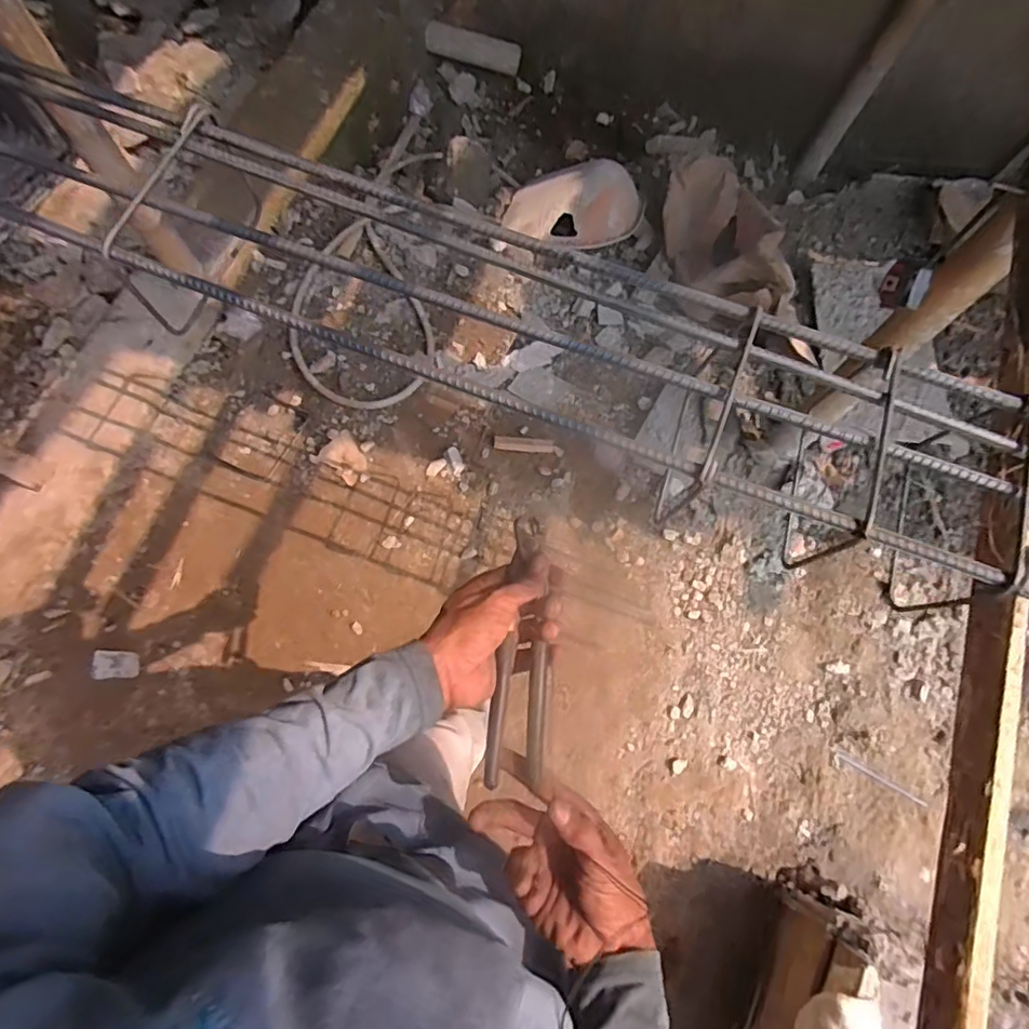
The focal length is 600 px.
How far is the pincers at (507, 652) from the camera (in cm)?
50.7
